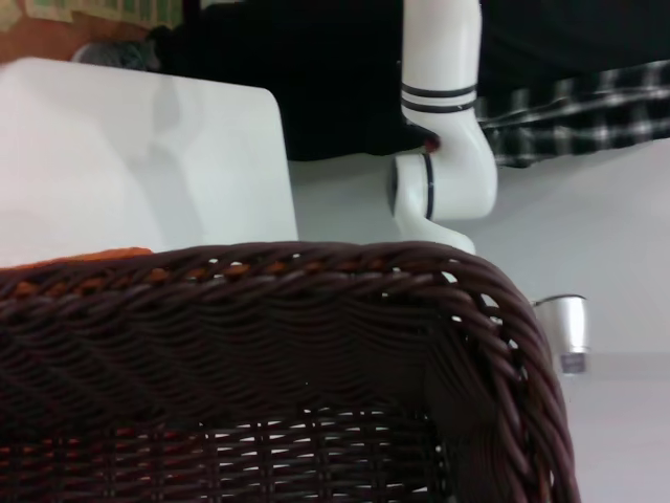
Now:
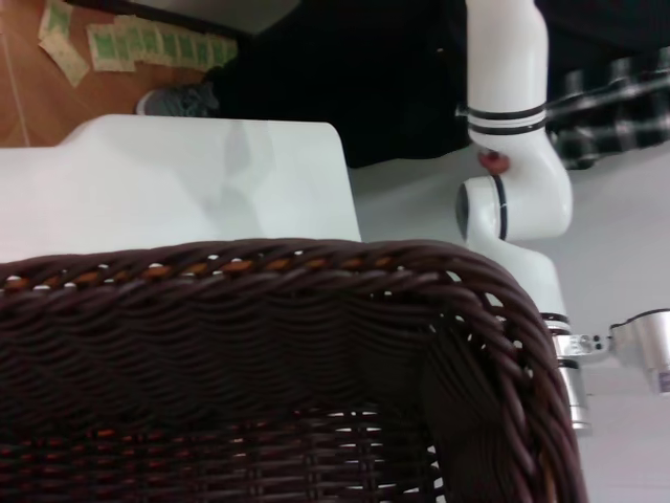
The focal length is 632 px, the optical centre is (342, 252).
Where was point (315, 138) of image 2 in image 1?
[253, 105]
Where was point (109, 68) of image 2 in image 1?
[43, 16]
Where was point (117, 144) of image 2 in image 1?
[37, 89]
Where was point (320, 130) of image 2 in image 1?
[259, 96]
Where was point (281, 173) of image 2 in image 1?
[214, 136]
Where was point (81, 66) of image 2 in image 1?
[13, 11]
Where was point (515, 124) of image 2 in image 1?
[446, 102]
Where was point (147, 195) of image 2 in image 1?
[66, 145]
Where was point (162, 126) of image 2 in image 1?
[88, 75]
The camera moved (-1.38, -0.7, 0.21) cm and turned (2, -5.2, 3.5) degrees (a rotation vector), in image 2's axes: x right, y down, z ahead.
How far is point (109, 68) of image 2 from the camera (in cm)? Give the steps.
Same point in image 1: (43, 16)
Lens distortion: small
Without the rotation = (43, 16) rotated by (-2, 5.2, -3.5) degrees = (101, 65)
Parallax in x = 101 - 109 = -8 px, too small to triangulate
Depth: about 134.0 cm
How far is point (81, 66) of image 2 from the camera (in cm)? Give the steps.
Same point in image 1: (13, 11)
Lens distortion: small
Without the rotation = (13, 11) rotated by (-2, 5.2, -3.5) degrees = (74, 63)
Parallax in x = 74 - 81 = -7 px, too small to triangulate
Depth: about 128.0 cm
